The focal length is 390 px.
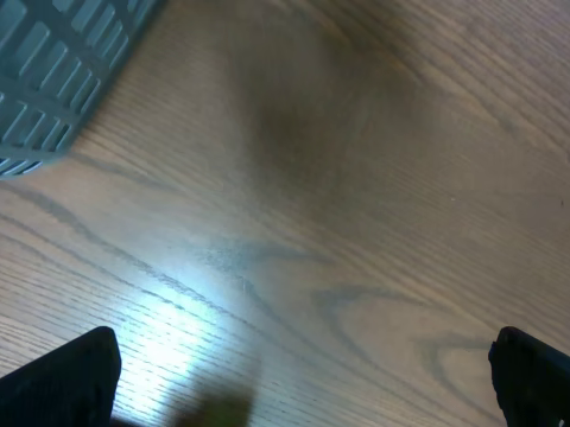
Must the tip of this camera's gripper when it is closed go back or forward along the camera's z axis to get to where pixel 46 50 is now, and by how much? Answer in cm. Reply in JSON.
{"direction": "forward", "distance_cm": 9.7}

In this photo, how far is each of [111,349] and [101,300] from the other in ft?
0.829

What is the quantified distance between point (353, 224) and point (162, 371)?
20.6cm

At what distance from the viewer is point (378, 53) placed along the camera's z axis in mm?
344

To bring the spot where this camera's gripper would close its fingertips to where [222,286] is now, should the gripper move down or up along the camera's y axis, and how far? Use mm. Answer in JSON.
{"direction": "down", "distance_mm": 28}

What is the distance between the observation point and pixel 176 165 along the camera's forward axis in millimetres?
327

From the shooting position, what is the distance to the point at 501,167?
0.357 meters

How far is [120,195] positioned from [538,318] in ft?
1.322

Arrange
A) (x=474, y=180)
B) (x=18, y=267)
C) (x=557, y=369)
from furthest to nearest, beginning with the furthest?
(x=474, y=180) > (x=18, y=267) > (x=557, y=369)

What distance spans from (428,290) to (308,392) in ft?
0.469

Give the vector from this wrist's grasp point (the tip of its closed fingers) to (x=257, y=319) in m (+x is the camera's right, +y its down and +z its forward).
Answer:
(-0.027, 0.058, 0.241)

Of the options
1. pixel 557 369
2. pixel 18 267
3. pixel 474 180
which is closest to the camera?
pixel 557 369

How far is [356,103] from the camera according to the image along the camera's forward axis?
0.342 metres

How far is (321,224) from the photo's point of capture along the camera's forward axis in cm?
34.0

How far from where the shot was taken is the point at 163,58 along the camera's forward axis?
32.5 centimetres

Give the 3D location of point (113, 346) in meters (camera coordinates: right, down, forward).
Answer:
(-0.043, 0.034, 0.099)

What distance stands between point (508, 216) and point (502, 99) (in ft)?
0.369

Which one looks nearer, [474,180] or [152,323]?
[152,323]

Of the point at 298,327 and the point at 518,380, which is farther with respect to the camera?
the point at 298,327

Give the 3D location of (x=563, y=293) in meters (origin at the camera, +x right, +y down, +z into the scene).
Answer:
(0.276, 0.079, 0.366)

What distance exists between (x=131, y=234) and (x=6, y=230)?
3.75 inches

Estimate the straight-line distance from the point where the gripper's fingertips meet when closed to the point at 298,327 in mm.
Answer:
253

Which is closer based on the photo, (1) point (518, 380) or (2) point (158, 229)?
(1) point (518, 380)

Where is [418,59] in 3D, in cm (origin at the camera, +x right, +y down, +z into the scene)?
(12.3, -14.1, 34.8)

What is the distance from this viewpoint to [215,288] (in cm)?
33.2

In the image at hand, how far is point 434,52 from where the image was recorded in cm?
34.9

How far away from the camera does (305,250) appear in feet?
1.113
